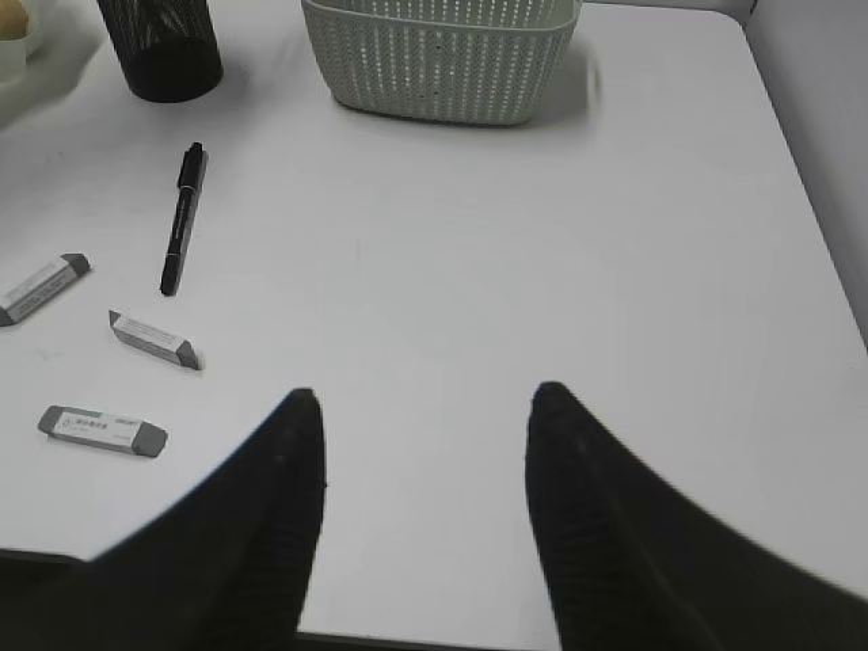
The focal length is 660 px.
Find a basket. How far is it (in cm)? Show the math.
Location: (478, 61)
Opposite edges: (318, 62), (559, 62)
Size in the image = 559 − 318 = 241 px
True size ≈ 17.6 cm
Distance = focal length × true size / size in the image = 660 × 17.6 / 241 = 48.2 cm
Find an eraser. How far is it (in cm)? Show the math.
Location: (68, 423)
Opposite edges: (40, 419), (164, 442)
Size in the image = √((164 − 40)² + (442 − 419)²) = 126 px
True size ≈ 6.4 cm
Distance = focal length × true size / size in the image = 660 × 6.4 / 126 = 33.5 cm
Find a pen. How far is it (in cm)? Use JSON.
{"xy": [194, 159], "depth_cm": 47.7}
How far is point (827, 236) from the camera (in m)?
0.482
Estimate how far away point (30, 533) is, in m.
0.325
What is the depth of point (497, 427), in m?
0.365
